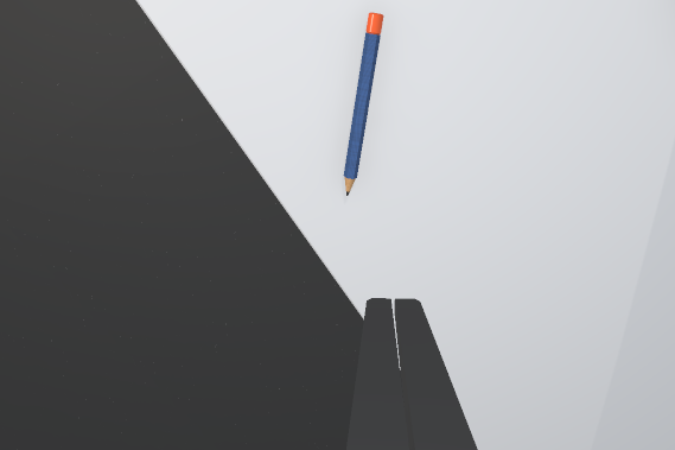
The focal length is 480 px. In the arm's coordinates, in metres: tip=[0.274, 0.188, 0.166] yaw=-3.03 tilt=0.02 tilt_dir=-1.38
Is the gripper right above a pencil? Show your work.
Pencil: pixel (362, 97)
Where the gripper would land: (370, 112)
Gap right in the image ~ -0.007 m
Gap up in the image ~ 0.013 m
Image right, in the arm's axes = (cos(yaw), sin(yaw)) = (cos(-3.03), sin(-3.03)) = (-0.994, -0.111)
Image up, in the arm's axes = (-sin(yaw), cos(yaw)) = (0.111, -0.994)
Move = gap right * image right + gap up * image up = -0.007 * (-0.994, -0.111) + 0.013 * (0.111, -0.994) = (0.008, -0.012) m
Target = tip + move = (0.274, 0.188) + (0.008, -0.012) = (0.282, 0.176) m
Length of the move = sqrt(0.008**2 + (-0.012)**2) = 0.014 m
Lined up (within 0.02 m)? 0.014 < 0.02, so yes
